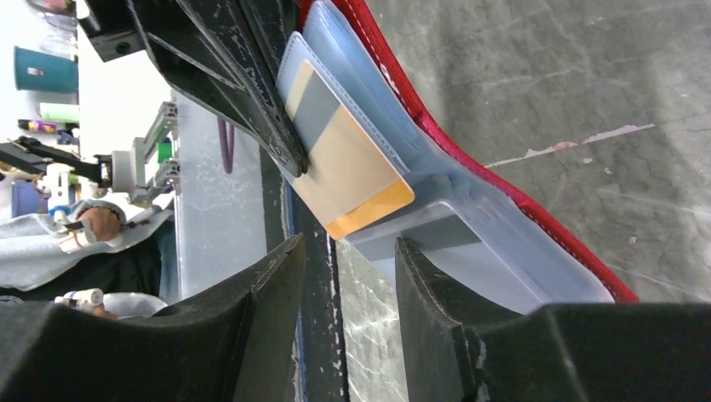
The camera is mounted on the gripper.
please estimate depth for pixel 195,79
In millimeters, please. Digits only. 160
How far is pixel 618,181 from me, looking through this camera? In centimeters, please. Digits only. 14.5
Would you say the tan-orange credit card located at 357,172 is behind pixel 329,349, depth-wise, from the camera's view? No
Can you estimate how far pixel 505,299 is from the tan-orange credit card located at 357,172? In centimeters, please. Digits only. 6.8
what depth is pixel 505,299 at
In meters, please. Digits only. 0.128
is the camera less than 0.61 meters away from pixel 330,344 Yes
